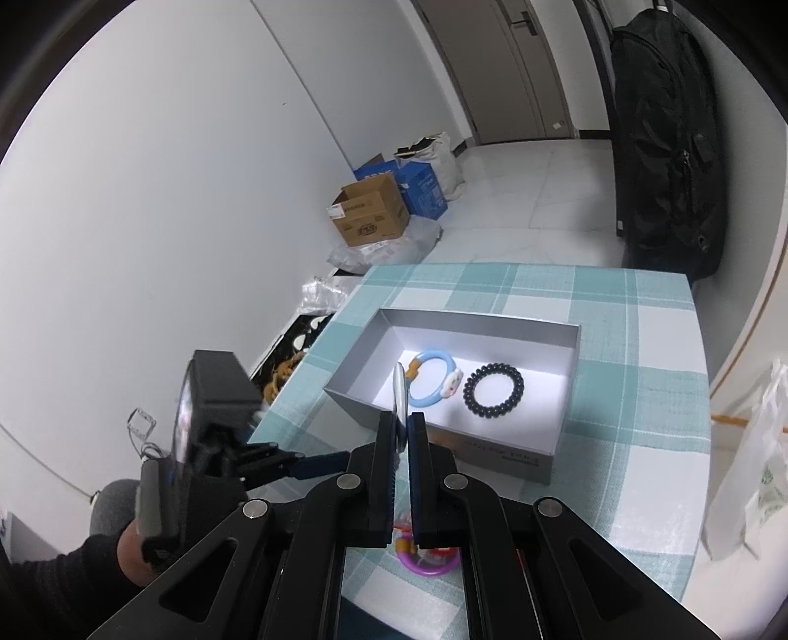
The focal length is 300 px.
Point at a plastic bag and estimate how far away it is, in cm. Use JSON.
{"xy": [414, 245], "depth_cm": 115.6}
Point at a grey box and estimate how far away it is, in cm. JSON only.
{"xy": [529, 432], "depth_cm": 21.0}
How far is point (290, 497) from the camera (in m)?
0.25
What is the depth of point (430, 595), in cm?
15.3
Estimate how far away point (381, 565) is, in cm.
18.0
